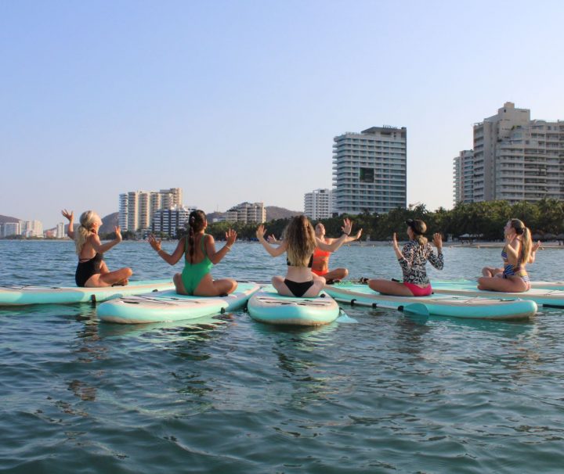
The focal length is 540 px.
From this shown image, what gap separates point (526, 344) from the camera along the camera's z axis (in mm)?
8391

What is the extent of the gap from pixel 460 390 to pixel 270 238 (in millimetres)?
5679

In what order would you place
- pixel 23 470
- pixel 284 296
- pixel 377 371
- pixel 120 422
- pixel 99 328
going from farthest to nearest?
1. pixel 284 296
2. pixel 99 328
3. pixel 377 371
4. pixel 120 422
5. pixel 23 470

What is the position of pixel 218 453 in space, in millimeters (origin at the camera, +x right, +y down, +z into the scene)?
(-486, 1671, 4199)

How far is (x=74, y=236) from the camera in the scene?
12.1m

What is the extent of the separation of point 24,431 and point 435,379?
425 centimetres

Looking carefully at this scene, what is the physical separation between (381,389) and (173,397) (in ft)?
7.13

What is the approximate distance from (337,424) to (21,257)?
5263 cm

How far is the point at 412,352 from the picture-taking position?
25.4ft

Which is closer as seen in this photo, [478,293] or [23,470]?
[23,470]

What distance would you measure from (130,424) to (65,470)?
0.81 m

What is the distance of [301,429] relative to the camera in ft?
15.2

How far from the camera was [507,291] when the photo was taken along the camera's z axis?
12961 mm

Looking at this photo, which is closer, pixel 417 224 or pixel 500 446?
pixel 500 446

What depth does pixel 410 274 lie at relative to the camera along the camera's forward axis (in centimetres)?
1203

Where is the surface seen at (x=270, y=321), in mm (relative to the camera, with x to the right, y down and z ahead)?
(-198, 1471, 9508)

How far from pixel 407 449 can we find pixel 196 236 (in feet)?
22.6

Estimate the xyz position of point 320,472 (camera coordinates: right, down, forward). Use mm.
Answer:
(277, 1681, 3889)

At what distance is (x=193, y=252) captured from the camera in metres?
10.5

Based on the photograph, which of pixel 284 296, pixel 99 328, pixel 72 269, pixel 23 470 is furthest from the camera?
pixel 72 269

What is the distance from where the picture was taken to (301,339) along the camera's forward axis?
8.48 m

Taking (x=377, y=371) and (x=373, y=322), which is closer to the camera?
(x=377, y=371)

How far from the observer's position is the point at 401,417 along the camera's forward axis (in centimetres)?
496
